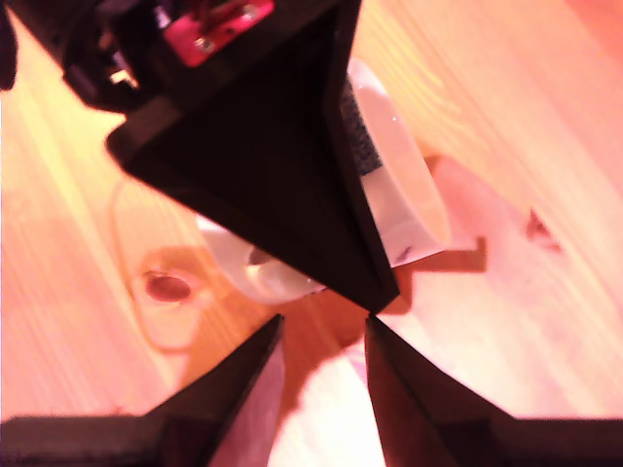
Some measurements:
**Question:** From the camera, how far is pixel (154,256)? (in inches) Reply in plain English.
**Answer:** About 10.9 inches.

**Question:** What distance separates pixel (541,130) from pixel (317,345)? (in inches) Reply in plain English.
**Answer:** 7.4 inches

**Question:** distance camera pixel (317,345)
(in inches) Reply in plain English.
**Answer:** It's 10.4 inches away.

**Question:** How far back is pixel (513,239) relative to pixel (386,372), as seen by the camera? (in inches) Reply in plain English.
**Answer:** 6.3 inches more distance.

